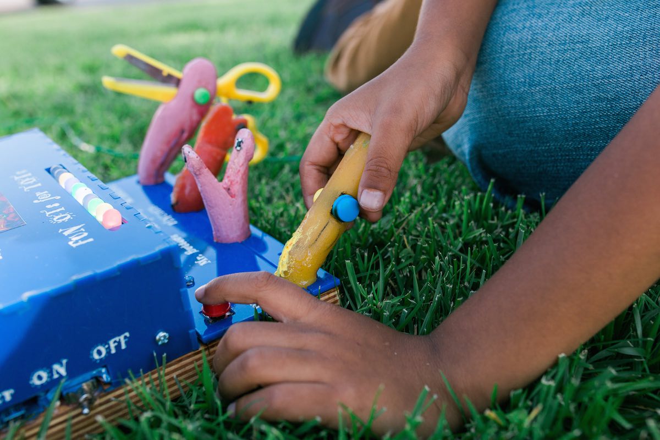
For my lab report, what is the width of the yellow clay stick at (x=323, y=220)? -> 0.9 in.
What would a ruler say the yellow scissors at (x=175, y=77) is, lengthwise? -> 4.9 in.
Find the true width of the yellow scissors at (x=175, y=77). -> 2.6 in.
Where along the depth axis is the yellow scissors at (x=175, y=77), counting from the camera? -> 25.1 in.
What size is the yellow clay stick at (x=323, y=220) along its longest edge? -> 3.6 in.
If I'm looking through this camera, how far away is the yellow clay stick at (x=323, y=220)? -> 19.3 in.
